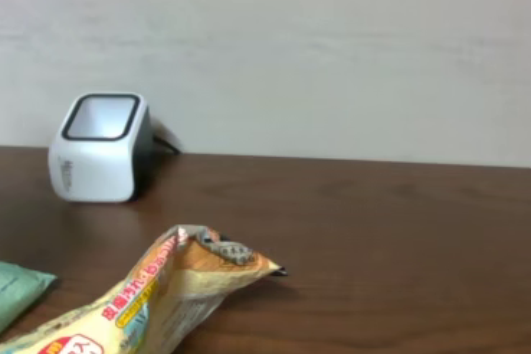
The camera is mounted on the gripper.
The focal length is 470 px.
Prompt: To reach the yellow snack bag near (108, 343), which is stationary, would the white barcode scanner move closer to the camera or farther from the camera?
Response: closer

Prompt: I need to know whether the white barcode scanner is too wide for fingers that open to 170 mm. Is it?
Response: no

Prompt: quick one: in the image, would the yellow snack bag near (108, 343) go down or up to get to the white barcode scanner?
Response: up

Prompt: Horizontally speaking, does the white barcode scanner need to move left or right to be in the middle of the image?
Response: right

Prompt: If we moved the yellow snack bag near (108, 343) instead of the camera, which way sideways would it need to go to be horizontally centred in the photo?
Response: right

